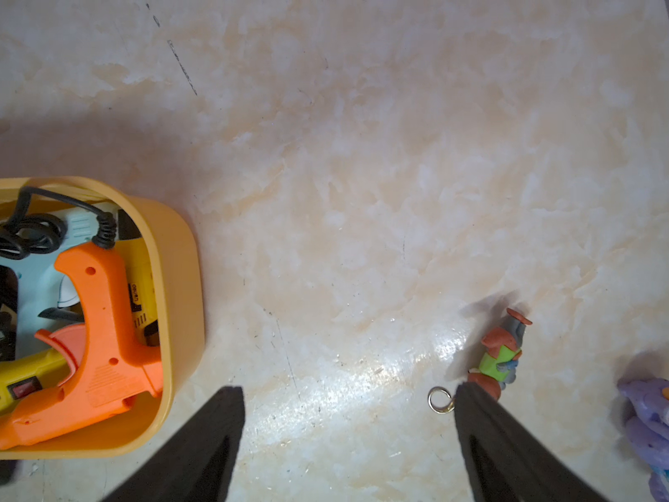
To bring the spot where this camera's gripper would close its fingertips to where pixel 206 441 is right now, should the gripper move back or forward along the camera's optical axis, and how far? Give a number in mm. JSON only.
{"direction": "back", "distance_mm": 21}

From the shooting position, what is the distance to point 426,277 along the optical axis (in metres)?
0.233

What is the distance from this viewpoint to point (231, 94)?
226mm

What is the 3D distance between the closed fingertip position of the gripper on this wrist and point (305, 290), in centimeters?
14.8

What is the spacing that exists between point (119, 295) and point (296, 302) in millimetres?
121

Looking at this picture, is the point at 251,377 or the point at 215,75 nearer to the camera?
the point at 215,75

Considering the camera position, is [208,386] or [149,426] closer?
[149,426]

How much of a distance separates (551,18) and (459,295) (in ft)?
0.693

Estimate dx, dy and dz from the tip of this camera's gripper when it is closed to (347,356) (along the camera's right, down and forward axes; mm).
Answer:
(8, 35, 148)

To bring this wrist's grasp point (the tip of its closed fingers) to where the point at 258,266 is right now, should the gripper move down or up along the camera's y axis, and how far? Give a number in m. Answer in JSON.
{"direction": "up", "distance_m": 0.038}

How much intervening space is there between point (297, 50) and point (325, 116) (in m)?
0.052

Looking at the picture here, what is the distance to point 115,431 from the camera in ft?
0.653

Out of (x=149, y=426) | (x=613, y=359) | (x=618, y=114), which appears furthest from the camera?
(x=613, y=359)

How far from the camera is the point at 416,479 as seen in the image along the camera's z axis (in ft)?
0.831

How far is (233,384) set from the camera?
253 mm

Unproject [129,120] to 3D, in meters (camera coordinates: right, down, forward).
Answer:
(-0.166, -0.099, 0.233)

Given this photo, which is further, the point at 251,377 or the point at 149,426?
the point at 251,377

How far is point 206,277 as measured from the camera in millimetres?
244

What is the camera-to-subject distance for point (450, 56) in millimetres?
213

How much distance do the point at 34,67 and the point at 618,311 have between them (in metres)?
0.515

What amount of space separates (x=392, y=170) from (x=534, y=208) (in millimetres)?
120

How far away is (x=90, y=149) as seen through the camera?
238 millimetres

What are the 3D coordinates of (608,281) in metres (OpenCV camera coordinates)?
(0.228, 0.024, 0.225)

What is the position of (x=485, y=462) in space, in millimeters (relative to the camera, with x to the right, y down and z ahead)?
(44, 57, 80)

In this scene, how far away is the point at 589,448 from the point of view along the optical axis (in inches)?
9.52

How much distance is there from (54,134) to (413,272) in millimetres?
314

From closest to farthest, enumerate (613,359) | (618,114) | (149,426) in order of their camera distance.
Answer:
(149,426) < (618,114) < (613,359)
